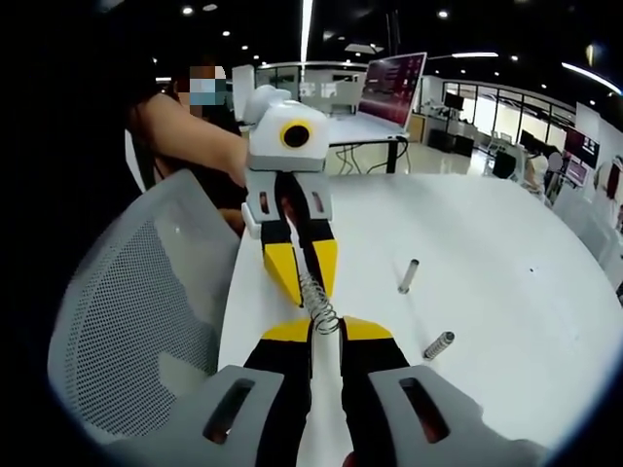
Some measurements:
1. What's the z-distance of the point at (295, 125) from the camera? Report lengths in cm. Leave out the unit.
16
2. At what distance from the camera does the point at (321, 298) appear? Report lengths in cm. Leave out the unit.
14
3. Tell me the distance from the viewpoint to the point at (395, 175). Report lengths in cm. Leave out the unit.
63
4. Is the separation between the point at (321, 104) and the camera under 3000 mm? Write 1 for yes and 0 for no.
0
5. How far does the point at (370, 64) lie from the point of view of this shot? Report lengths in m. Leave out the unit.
0.57
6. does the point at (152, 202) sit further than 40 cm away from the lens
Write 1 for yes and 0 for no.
0
